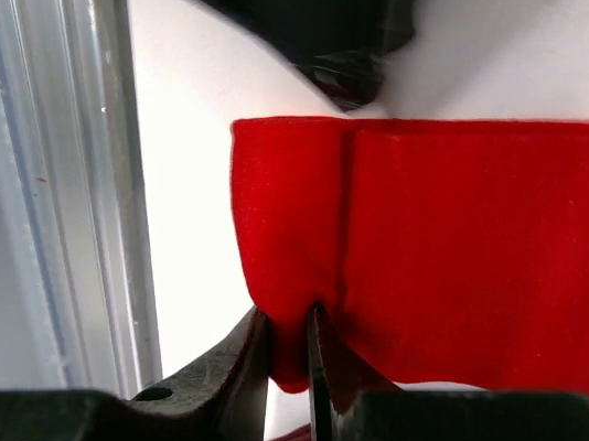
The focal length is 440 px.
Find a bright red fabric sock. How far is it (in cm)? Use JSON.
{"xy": [473, 254], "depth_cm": 12.2}
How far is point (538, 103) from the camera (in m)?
0.11
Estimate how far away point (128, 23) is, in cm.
15.9
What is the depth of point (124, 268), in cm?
20.9
